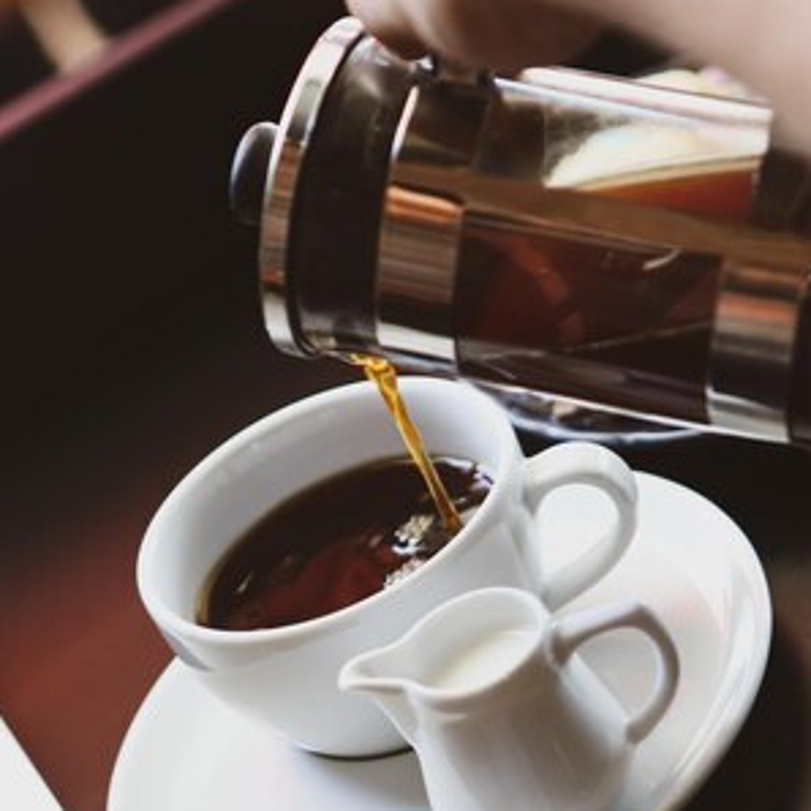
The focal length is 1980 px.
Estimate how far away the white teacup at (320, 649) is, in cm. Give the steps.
Edge pixels: (266, 728), (601, 446)
Real size ≈ 15.3 cm
Size in pixels = √((601 - 266)² + (728 - 446)²) = 438 px
Distance from the camera = focal length · real size / size in pixels = 1980 · 15.3 / 438 = 69.2 cm
